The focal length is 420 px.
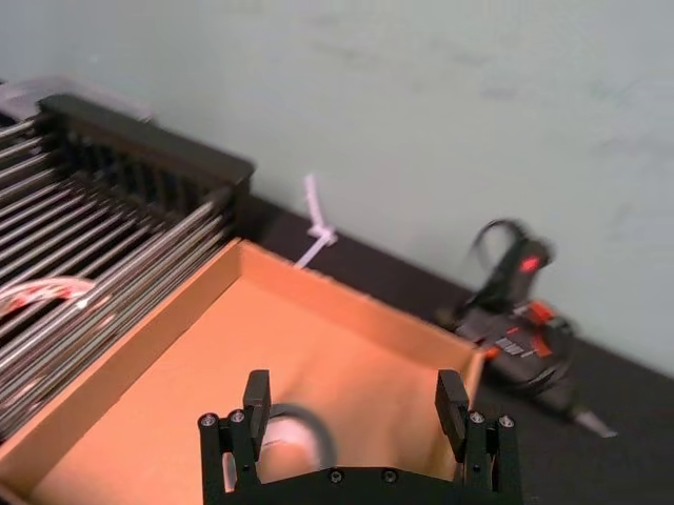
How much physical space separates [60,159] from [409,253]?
33.6cm

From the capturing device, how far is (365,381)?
0.952ft

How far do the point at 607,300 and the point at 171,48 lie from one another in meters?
0.445

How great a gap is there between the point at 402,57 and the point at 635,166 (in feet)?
0.561

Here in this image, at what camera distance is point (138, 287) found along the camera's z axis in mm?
253

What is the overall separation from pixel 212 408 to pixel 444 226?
231 mm

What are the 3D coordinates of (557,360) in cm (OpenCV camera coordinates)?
(14.9, 6.9, 28.1)

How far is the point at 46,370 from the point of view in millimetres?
214

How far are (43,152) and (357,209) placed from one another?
0.286 m

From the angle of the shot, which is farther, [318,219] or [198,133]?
[198,133]

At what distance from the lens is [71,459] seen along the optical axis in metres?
0.231

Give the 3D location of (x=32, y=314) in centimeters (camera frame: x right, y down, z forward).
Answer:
(-21.4, 3.9, 28.6)

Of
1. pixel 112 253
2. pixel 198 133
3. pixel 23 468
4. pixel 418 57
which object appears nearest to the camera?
pixel 23 468

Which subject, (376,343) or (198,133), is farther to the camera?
(198,133)

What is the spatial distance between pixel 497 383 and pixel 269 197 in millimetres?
282

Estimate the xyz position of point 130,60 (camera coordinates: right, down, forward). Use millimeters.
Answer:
(-218, -206, 427)

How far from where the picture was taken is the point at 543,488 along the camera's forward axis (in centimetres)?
25.1

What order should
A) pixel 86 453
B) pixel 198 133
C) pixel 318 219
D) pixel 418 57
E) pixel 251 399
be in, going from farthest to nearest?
1. pixel 198 133
2. pixel 318 219
3. pixel 418 57
4. pixel 86 453
5. pixel 251 399

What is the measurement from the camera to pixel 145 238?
1.175 feet

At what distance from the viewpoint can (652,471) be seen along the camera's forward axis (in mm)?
267

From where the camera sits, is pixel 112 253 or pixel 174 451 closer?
pixel 174 451

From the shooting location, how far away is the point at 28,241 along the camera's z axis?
13.12 inches

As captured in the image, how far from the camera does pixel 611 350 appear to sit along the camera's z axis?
1.116ft
